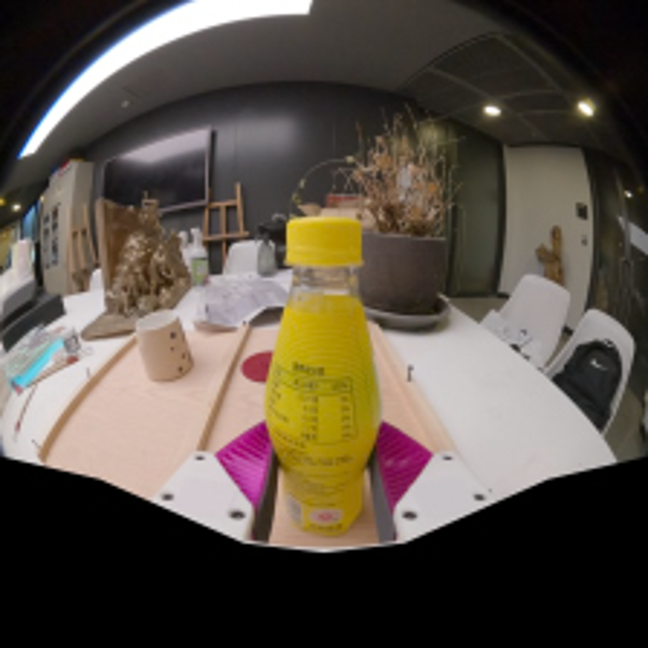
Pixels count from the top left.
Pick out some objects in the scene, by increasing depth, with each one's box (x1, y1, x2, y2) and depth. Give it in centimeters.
1. wooden tray: [40, 324, 454, 547]; 23.5 cm
2. beige spotted cup: [136, 310, 194, 382]; 32.7 cm
3. dark plant pot: [359, 231, 448, 315]; 51.1 cm
4. bronze sculpture: [81, 200, 191, 338]; 64.7 cm
5. crumpled white paper: [194, 275, 286, 330]; 69.6 cm
6. clear pump bottle: [257, 231, 278, 278]; 99.4 cm
7. white chair: [223, 240, 257, 275]; 183.3 cm
8. black television: [101, 130, 211, 211]; 190.7 cm
9. wooden easel: [202, 182, 249, 266]; 232.0 cm

